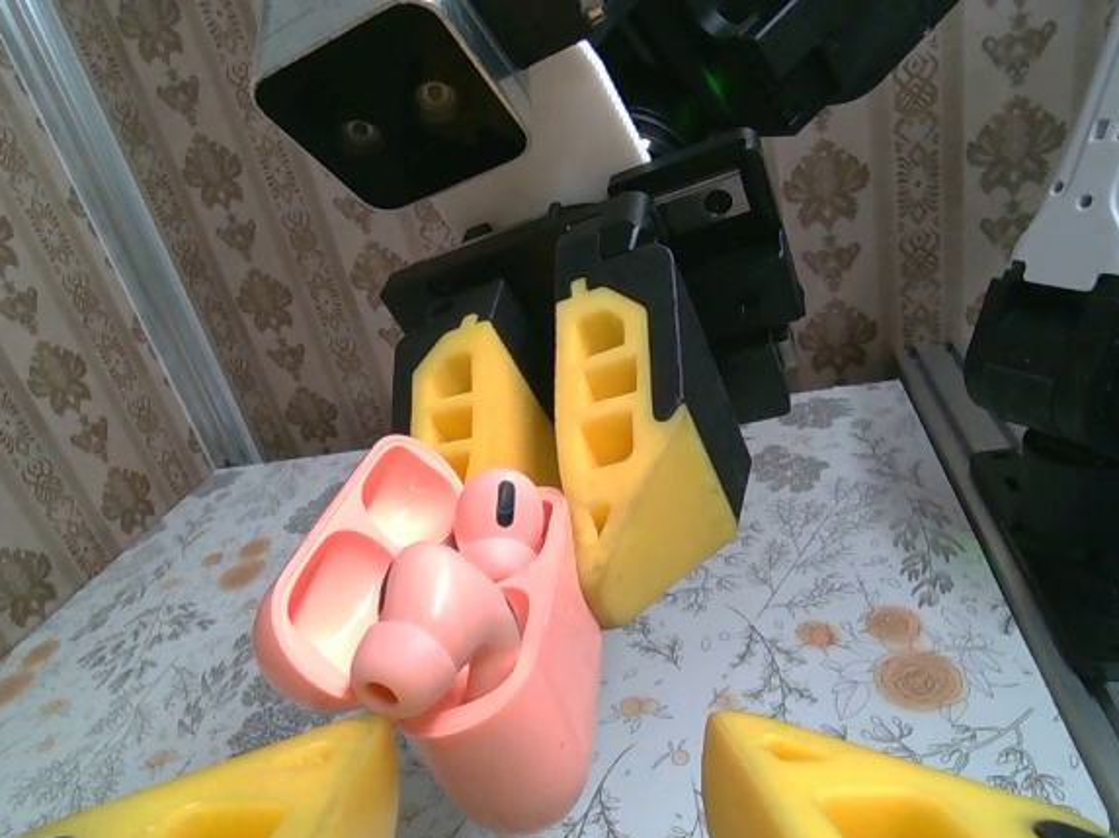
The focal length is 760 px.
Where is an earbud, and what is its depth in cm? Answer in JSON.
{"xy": [500, 516], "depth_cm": 12.5}
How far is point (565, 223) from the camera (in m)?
0.17
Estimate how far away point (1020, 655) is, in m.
0.36
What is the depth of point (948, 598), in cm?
40.5
